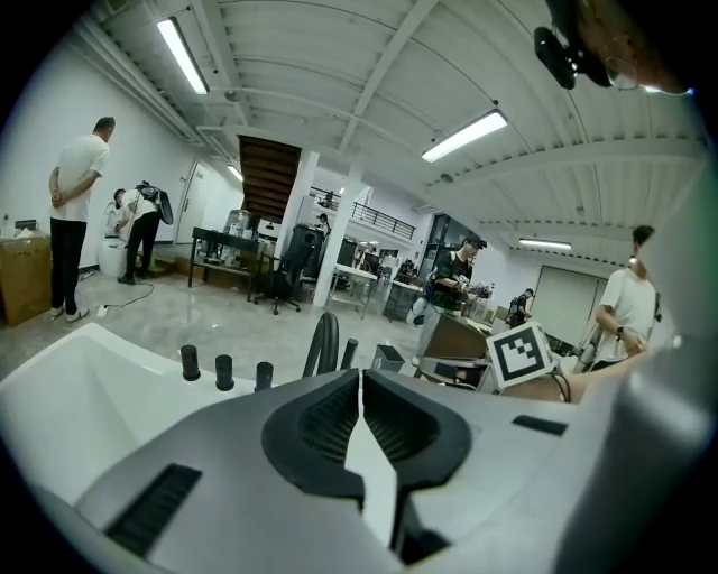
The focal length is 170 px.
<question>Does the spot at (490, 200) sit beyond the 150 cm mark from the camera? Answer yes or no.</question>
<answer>yes</answer>
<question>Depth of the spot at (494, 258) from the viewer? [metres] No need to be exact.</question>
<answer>4.80 m</answer>
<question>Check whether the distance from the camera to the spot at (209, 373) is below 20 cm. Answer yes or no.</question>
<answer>no</answer>
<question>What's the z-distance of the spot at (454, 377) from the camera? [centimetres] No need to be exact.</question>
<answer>21 cm</answer>
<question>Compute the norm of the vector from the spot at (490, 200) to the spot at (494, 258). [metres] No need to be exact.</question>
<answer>3.00 m</answer>
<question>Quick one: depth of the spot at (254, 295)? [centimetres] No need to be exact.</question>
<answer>253 cm</answer>
